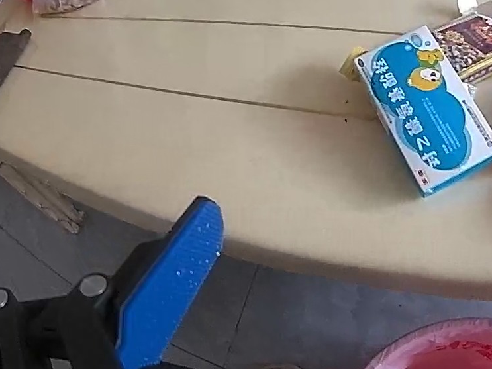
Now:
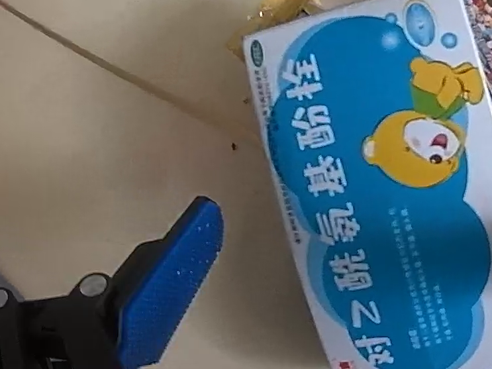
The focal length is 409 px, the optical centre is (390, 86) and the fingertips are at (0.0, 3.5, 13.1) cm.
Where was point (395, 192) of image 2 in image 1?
[422, 93]
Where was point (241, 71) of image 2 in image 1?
[350, 78]
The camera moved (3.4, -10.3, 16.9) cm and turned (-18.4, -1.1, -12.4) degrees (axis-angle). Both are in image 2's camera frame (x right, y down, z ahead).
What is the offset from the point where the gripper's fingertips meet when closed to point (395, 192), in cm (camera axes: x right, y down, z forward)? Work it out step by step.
In image 1: (422, 93)
Lens distortion: small
Corrected for the turn = (422, 93) rotated by (18.4, 1.1, 12.4) degrees = (444, -33)
Disparity in y = -33 - 192 = -225 px
Pixels from centre = -33 - 86 = -119 px
Depth = (focal length · move down - pixels from centre · move ahead) / disparity = (409 · (-10.3) - (-119) · 16.9) / (-225) = (-4212.7 - (-2011.1)) / (-225) = -2201.6 / (-225) = 9.8 cm
Right of the camera = (x - centre x) · depth / focal length = (395 - 390) · 9.8 / 409 = 0.1 cm
Down from the camera = (y - centre y) · depth / focal length = (192 - 86) · 9.8 / 409 = 2.5 cm
Offset = (right, down, depth) - fingertips = (0.1, 2.5, 9.8) - (0.0, 3.5, 13.1) = (0.1, -1.0, -3.3) cm
If I closed now, would that point be between the fingertips? maybe
